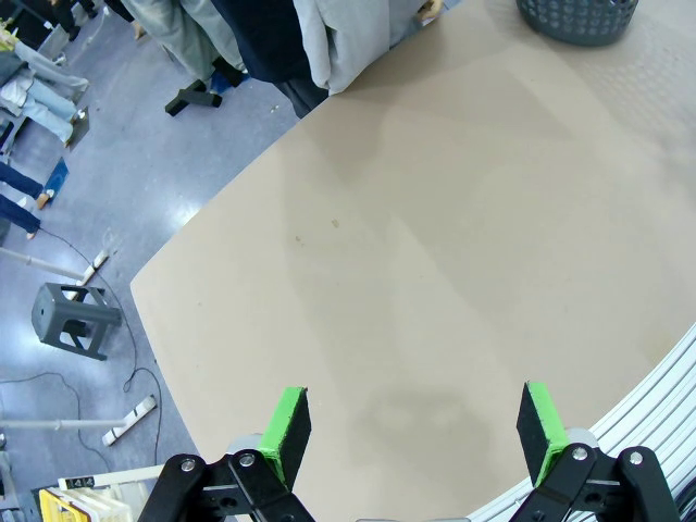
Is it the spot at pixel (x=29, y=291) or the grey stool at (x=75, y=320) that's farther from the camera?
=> spot at pixel (x=29, y=291)
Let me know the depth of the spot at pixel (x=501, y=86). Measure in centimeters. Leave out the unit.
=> 48.4
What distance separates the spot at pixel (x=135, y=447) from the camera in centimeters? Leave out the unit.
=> 165.5
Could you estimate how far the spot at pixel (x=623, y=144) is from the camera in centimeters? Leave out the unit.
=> 40.6
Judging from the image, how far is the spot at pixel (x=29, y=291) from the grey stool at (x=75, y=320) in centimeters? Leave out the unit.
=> 133.8
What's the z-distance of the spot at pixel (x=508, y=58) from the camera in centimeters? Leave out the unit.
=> 49.0
